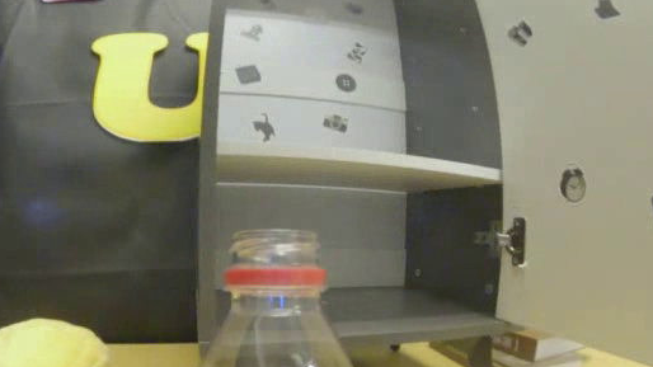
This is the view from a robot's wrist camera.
1. what is distance of the grey cabinet at pixel (344, 140) to the camera
approximately 74.1cm
2. what is distance of point (366, 0) to the camera
approximately 82.5cm
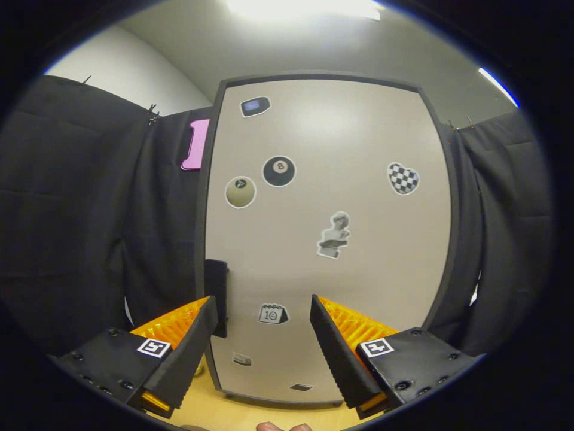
3. what is distance of the black handle at pixel (220, 294) to the camera
approximately 22.8cm
4. what is distance of point (126, 321) to the camera
approximately 65.0cm
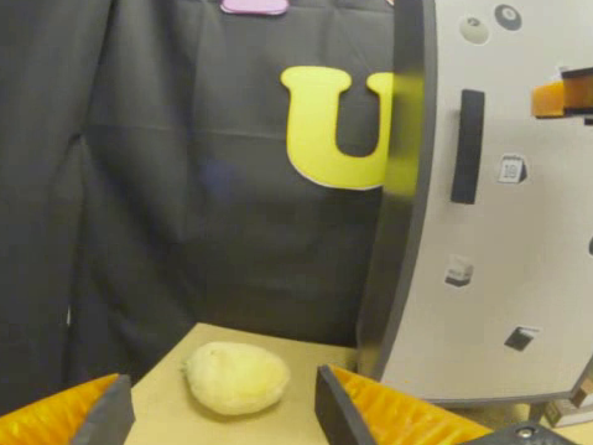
5. what is distance of the cabinet at pixel (509, 161) to the camera
approximately 45.2cm
6. what is distance of point (386, 76) to the camera
approximately 88.1cm
